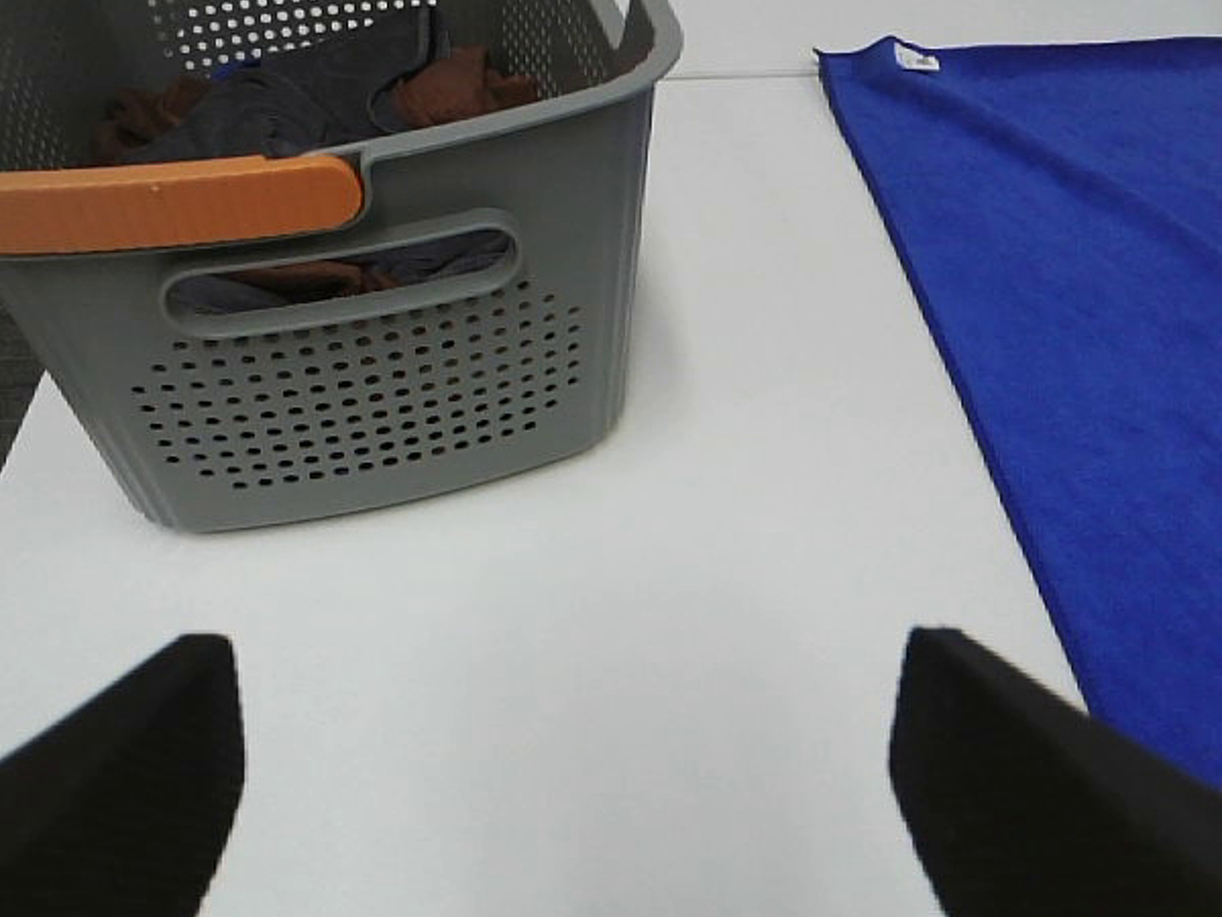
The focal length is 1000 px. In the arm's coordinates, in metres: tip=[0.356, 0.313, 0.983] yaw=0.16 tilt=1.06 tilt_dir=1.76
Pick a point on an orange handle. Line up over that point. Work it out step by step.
Orange handle: pixel (145, 198)
Going straight down, the gripper lands: below the image
Error right in the image: about -0.127 m
Error up in the image: about 0.194 m
Image right, in the arm's axes = (cos(yaw), sin(yaw)) = (cos(0.16), sin(0.16)) = (0.987, 0.159)
Image up, in the arm's axes = (-sin(yaw), cos(yaw)) = (-0.159, 0.987)
Move = error right * image right + error up * image up = -0.127 * (0.987, 0.159) + 0.194 * (-0.159, 0.987) = (-0.156, 0.171) m
Target = tip + move = (0.356, 0.313) + (-0.156, 0.171) = (0.200, 0.484) m
Distance to move = sqrt((-0.156)^2 + 0.171^2) = 0.231 m
Lined up before moving (within 0.02 m)? 0.231 >= 0.02, so no
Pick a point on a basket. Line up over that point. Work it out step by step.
Basket: pixel (390, 384)
Going straight down, the gripper lands: below the image
Error right in the image: about -0.075 m
Error up in the image: about 0.215 m
Image right, in the arm's axes = (cos(yaw), sin(yaw)) = (cos(0.16), sin(0.16)) = (0.987, 0.159)
Image up, in the arm's axes = (-sin(yaw), cos(yaw)) = (-0.159, 0.987)
Move = error right * image right + error up * image up = -0.075 * (0.987, 0.159) + 0.215 * (-0.159, 0.987) = (-0.108, 0.200) m
Target = tip + move = (0.356, 0.313) + (-0.108, 0.200) = (0.248, 0.513) m
Distance to move = sqrt((-0.108)^2 + 0.200^2) = 0.227 m
Lined up before moving (within 0.02 m)? 0.227 >= 0.02, so no
